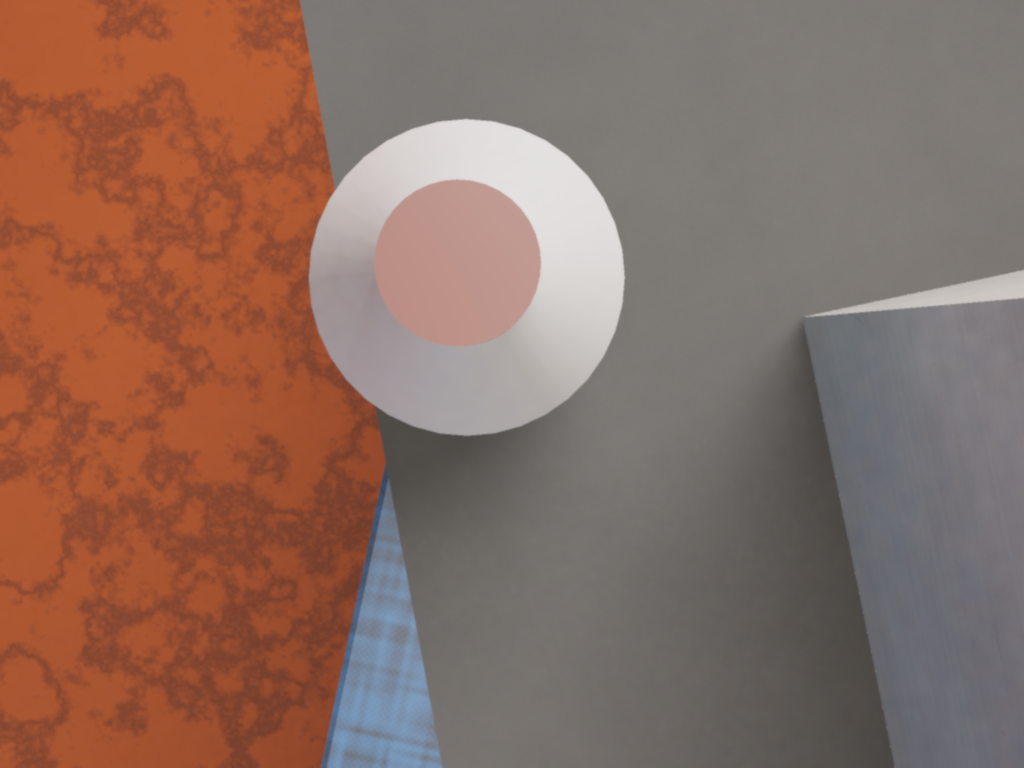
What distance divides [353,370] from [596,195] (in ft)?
0.215

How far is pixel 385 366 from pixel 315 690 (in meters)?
0.943

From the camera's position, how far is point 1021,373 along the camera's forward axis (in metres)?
0.258

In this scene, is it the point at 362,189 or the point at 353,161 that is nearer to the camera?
the point at 362,189

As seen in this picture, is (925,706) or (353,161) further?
(353,161)

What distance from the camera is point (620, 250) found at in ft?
0.993

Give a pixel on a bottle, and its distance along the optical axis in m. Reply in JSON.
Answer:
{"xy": [466, 277], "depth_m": 0.246}

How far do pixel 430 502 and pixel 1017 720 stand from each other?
0.637ft

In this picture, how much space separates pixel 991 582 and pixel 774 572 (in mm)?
137

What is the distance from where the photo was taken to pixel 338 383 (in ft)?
3.847

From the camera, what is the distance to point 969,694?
338 millimetres

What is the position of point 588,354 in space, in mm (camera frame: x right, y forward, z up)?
(17, 298, 6)

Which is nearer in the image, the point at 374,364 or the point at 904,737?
the point at 374,364

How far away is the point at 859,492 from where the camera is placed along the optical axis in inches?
16.06

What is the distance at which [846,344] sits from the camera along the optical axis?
38.6 cm

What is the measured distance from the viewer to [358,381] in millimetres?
300

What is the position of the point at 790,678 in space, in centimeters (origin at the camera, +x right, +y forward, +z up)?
(8.9, 43.8, -9.4)

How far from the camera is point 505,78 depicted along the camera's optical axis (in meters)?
0.432
